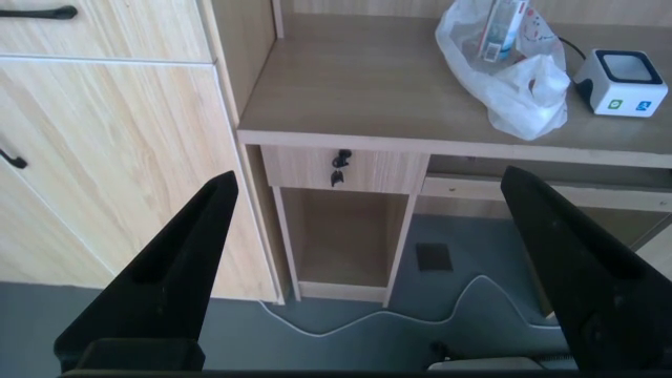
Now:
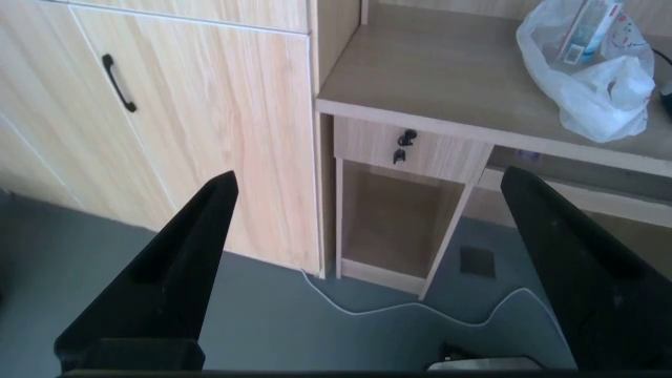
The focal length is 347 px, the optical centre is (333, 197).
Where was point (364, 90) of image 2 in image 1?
[289, 113]
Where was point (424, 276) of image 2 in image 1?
[385, 285]
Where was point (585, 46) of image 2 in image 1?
[501, 44]
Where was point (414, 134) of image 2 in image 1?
[348, 154]
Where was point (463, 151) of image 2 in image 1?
[401, 163]
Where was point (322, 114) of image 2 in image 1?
[248, 145]
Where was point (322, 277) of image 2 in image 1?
[282, 303]
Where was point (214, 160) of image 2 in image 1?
[136, 206]
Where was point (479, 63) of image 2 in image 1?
[404, 68]
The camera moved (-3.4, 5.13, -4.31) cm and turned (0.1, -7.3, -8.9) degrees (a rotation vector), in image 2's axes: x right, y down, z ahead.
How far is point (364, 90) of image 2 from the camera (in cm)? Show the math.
Match in image 1: (289, 113)
Lens distortion: small
Without the rotation = (289, 113) rotated by (-0.1, 7.3, 8.9) degrees = (347, 112)
Shift in y = 112 − 90 = 22 px
Pixels from centre = 112 − 197 = -85 px
Depth = (focal length × move down − pixels from centre × move ahead) ÷ shift = (347 × 5.13 − (-85) × (-4.31)) ÷ 22 = (1780.11 − 366.35) ÷ 22 = 1413.76 ÷ 22 = 64.3 cm
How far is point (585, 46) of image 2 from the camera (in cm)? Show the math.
Match in image 1: (501, 44)
Lens distortion: small
Without the rotation = (501, 44) rotated by (-0.1, 7.3, 8.9) degrees = (583, 66)
Shift in y = 66 − 46 = 20 px
Pixels from centre = 66 − 197 = -131 px
Depth = (focal length × move down − pixels from centre × move ahead) ÷ shift = (347 × 5.13 − (-131) × (-4.31)) ÷ 20 = (1780.11 − 564.61) ÷ 20 = 1215.5 ÷ 20 = 60.8 cm
